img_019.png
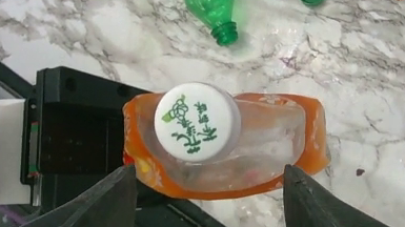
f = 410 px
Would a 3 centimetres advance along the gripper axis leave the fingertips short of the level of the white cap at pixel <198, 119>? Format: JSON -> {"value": false}
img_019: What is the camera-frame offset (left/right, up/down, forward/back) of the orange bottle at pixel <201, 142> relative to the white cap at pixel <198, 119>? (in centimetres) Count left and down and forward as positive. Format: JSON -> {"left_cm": -0.1, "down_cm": 0.8, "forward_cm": 0.0}
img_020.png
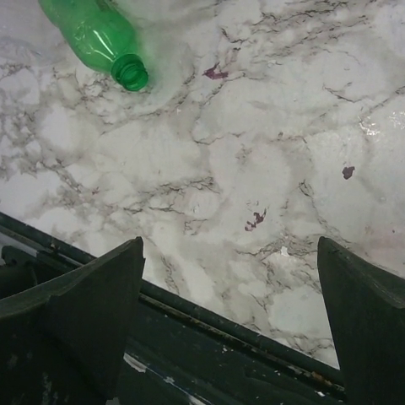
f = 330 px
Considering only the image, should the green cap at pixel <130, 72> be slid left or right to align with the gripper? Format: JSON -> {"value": "right"}
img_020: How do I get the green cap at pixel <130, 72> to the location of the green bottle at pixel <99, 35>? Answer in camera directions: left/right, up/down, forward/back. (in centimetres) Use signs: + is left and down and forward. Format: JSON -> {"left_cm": 2.8, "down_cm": -3.3, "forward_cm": -0.1}
